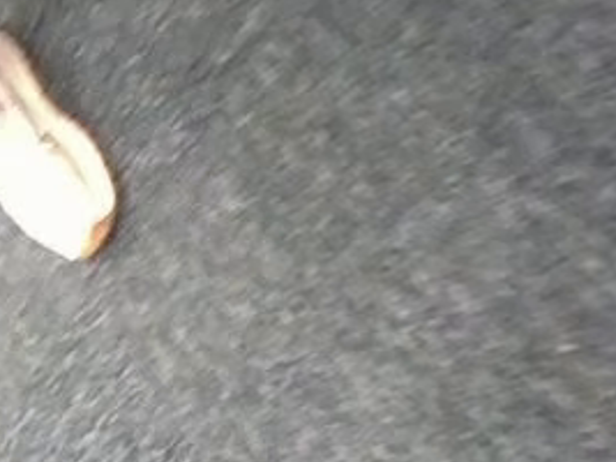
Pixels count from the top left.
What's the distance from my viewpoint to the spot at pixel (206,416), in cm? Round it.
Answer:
approximately 83 cm
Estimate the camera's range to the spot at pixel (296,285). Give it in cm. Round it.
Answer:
approximately 76 cm
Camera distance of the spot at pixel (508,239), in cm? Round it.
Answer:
approximately 66 cm
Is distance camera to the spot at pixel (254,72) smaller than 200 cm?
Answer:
yes
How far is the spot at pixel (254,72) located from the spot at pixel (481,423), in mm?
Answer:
approximately 298 mm
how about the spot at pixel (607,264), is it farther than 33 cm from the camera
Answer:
yes
